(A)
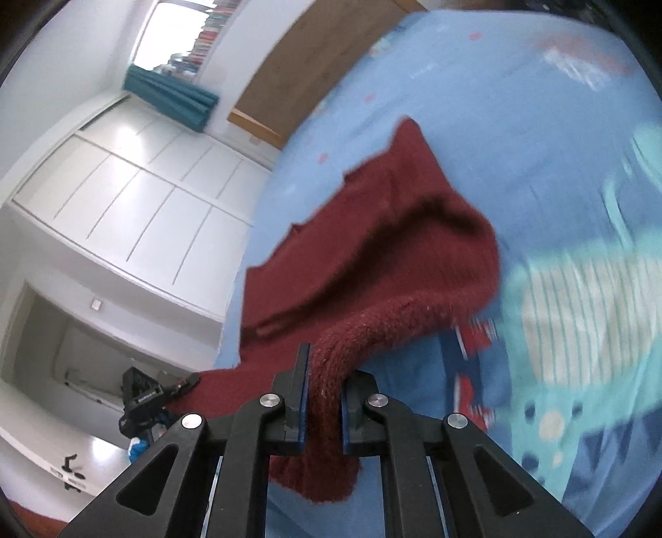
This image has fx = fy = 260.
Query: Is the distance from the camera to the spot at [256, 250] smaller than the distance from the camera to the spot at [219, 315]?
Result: Yes
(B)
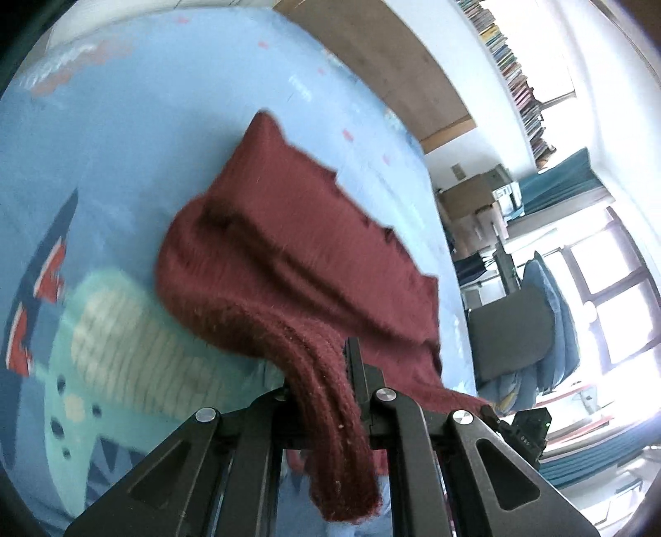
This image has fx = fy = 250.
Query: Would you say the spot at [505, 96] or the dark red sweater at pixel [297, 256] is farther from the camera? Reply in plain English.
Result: The spot at [505, 96] is further.
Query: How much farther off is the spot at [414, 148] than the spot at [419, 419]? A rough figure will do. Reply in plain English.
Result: The spot at [414, 148] is farther by 1.53 meters.
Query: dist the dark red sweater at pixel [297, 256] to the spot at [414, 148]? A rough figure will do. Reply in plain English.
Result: 1.74 meters
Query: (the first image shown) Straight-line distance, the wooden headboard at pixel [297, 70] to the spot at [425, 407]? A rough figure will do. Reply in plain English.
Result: About 2.01 meters, straight-line.
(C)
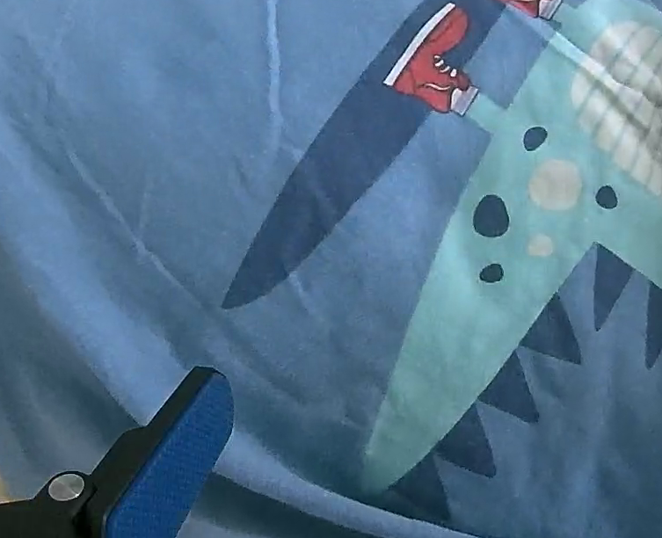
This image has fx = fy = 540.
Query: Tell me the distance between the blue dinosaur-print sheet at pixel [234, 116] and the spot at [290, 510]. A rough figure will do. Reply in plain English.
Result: 0.14 meters or so.
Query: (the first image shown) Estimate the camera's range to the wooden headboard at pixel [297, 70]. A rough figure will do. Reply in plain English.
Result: About 1.35 meters.
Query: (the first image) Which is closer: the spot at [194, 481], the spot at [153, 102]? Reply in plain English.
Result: The spot at [194, 481] is closer.
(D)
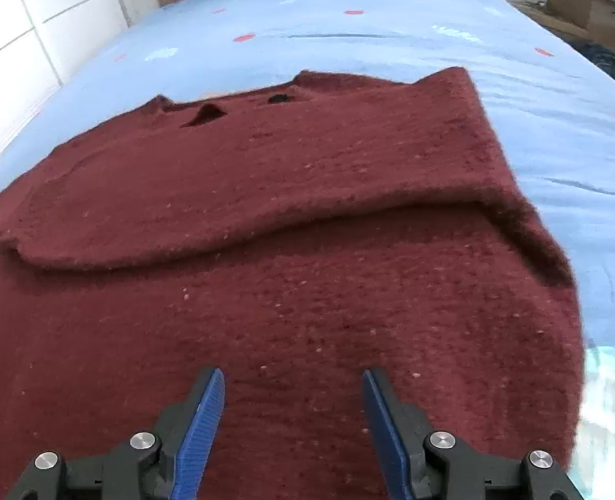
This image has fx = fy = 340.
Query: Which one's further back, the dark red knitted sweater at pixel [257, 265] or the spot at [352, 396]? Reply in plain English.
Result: It would be the dark red knitted sweater at pixel [257, 265].
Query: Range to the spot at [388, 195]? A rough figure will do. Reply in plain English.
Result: Close to 0.20 meters.
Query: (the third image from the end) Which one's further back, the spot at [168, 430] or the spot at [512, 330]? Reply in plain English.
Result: Probably the spot at [512, 330].
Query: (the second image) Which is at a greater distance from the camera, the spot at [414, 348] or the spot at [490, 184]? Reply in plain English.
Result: the spot at [490, 184]
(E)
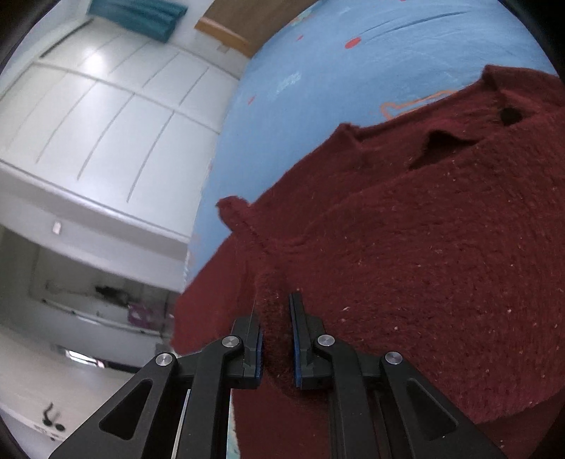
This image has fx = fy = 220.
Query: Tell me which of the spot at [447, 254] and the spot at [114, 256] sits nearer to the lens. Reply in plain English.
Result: I'd say the spot at [447, 254].
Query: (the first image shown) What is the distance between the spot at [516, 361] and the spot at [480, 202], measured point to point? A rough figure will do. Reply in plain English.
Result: ~0.15 meters
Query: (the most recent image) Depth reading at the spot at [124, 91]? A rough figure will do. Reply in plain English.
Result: 0.87 meters or so.
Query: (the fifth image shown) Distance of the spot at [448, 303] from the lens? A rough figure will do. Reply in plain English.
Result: 0.08 meters or so.
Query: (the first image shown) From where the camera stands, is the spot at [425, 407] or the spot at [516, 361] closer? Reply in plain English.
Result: the spot at [516, 361]
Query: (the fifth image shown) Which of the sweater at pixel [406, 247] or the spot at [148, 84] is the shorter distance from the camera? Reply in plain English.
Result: The nearer one is the sweater at pixel [406, 247].
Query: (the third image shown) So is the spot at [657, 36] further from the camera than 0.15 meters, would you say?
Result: Yes
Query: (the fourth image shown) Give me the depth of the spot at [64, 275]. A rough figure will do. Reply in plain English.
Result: About 0.23 meters.
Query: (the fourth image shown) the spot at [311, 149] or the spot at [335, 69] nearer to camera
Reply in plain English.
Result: Closer: the spot at [311, 149]
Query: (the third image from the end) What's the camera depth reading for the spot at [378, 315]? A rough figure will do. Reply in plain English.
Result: Approximately 0.17 meters.
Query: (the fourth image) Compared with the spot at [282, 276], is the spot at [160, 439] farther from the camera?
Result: No
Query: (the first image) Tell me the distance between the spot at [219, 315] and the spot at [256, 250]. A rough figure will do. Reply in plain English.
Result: Estimated: 0.66 meters.
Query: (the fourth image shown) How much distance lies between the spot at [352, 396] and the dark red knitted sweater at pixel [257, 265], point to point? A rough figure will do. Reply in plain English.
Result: ~0.09 meters
